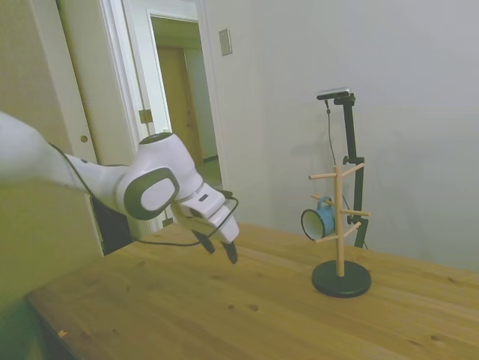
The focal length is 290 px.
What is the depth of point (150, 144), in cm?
55.9
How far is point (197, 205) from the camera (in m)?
0.605
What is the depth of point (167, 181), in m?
0.552
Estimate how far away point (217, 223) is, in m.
0.601
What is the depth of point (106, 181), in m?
0.592
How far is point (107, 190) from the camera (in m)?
0.580
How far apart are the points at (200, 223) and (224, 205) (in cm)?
8.6
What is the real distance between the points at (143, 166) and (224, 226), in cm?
20.0
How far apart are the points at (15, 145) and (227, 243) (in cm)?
43.3
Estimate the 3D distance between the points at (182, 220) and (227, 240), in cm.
16.8
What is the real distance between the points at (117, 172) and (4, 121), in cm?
22.3
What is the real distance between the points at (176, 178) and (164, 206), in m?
0.060
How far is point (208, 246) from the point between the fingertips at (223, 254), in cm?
4.6
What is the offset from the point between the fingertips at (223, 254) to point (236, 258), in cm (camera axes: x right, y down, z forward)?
3.3, 0.0, -3.6
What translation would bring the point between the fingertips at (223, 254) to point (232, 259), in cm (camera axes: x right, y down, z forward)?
2.4, 0.1, -4.6
